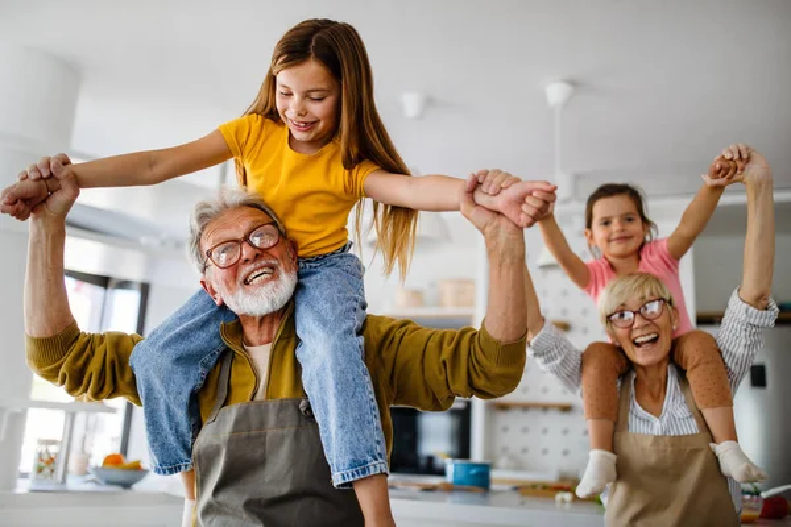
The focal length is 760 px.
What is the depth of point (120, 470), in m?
3.71
